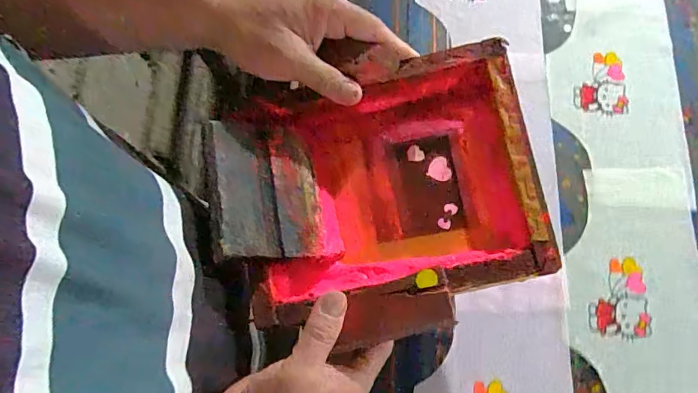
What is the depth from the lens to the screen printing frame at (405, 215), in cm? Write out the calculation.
Edges: (213, 239), (534, 155)
Physical size across the view ≈ 27.5 cm
Apparent size = √((534 − 213)² + (239 − 155)²) = 332 px
Focal length ≈ 470 px
Depth = focal length × physical size / apparent size = 470 × 27.5 / 332 = 38.9 cm
